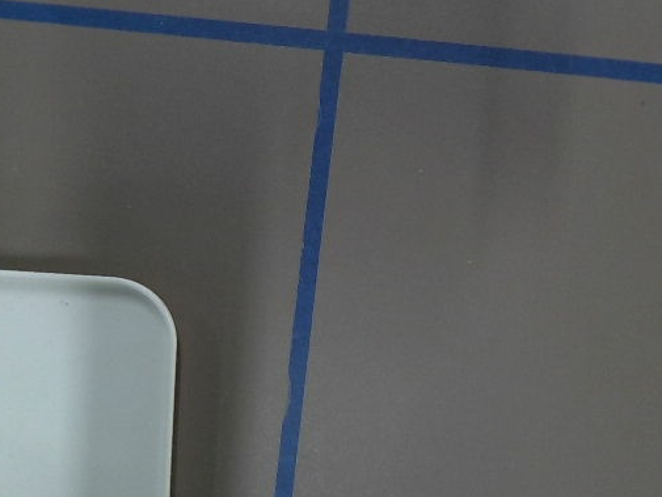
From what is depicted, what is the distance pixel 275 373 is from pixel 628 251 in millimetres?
204

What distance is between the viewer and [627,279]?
1.090ft

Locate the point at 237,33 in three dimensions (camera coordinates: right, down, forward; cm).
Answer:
(-5.0, -11.4, 32.5)

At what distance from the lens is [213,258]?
1.090ft

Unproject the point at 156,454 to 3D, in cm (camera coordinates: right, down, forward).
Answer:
(-9.8, 11.6, 33.5)

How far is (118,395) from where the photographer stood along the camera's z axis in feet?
1.09

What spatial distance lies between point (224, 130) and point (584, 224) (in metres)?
0.20

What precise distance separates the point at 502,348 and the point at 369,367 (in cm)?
7.5

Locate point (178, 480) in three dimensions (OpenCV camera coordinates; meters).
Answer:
(-0.087, 0.133, 0.340)

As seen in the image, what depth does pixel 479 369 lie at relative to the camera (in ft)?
1.10

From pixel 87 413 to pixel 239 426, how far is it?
85 mm

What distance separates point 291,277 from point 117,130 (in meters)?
0.12

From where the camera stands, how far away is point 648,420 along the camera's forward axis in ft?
1.11

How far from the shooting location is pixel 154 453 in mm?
335

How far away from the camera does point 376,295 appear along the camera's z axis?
0.33 m

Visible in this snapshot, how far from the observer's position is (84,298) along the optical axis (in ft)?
1.08

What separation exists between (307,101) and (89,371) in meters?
0.19

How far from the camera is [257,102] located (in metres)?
0.33
